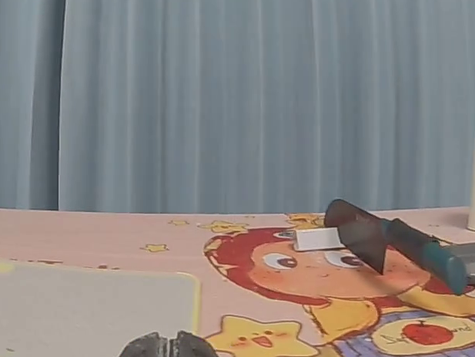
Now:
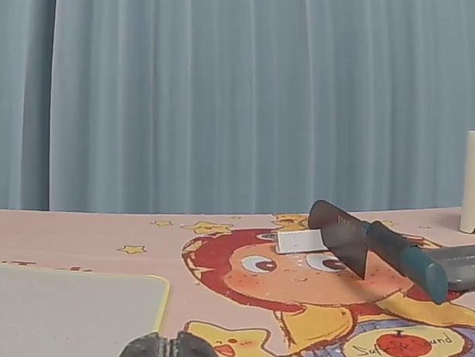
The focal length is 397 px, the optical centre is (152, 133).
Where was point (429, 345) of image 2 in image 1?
[450, 333]
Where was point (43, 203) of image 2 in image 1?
[53, 204]
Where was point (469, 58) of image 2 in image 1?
[471, 60]
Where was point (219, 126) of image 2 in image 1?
[227, 127]
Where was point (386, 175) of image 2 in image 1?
[391, 175]
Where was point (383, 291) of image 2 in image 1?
[402, 285]
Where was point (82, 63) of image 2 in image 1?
[91, 64]
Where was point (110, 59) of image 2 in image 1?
[119, 61]
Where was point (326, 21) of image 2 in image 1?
[332, 23]
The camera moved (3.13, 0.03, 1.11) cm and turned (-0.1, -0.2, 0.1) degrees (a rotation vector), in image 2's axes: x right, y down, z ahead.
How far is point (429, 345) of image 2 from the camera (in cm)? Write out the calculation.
Same point in image 1: (450, 333)
Lens distortion: too large to triangulate
Depth by eye ≈ 23.0 cm
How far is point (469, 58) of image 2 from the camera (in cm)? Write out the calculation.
Same point in image 1: (471, 60)
Lens distortion: too large to triangulate
Depth by eye ≈ 113.9 cm
